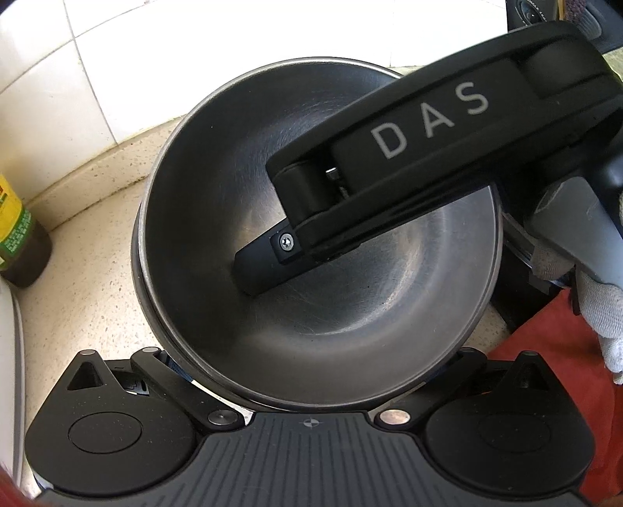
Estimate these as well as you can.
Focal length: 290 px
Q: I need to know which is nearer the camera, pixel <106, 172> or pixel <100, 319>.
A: Pixel <100, 319> is closer to the camera.
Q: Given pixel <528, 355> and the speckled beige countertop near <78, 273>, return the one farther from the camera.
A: My answer is the speckled beige countertop near <78, 273>.
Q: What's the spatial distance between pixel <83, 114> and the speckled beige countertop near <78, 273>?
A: ~0.144 m
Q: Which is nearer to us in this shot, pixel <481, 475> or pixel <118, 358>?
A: pixel <481, 475>
